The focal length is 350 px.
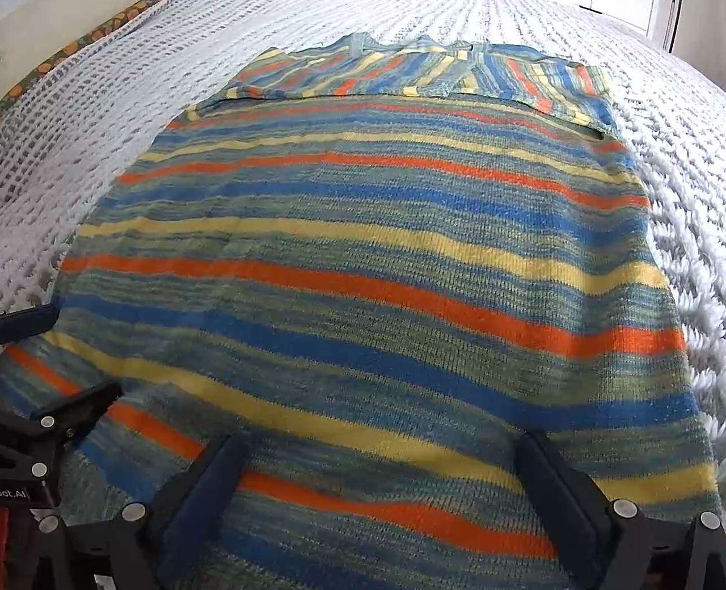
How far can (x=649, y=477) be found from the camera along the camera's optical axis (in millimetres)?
79

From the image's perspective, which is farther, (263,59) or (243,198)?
(263,59)

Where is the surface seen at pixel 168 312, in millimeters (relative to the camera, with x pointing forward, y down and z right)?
(157, 6, -98)

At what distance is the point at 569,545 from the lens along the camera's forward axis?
5.8 centimetres

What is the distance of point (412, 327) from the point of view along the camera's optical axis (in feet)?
0.438

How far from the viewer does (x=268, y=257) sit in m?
0.168

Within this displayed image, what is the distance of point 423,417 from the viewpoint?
11.4 cm

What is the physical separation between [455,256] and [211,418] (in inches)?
4.91

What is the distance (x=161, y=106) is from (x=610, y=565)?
62.0cm

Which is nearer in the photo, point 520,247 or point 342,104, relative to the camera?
point 520,247

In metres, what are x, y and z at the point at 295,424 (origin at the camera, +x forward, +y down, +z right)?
(0.120, 0.047, -0.025)

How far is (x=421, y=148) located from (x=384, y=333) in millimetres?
137

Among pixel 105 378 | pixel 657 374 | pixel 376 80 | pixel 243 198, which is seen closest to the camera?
pixel 657 374

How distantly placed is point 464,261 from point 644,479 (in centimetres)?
11.8

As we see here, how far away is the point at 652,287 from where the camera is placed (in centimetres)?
12.2

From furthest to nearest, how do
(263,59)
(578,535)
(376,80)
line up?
(263,59) → (376,80) → (578,535)

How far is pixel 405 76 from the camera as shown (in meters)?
0.292

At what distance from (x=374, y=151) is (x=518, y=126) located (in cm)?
11.5

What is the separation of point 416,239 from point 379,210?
0.094ft

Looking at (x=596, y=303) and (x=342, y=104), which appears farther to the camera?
(x=342, y=104)

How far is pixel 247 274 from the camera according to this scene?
163mm

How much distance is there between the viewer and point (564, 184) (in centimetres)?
17.8

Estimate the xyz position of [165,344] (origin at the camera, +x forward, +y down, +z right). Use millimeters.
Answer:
(146, 21, -94)
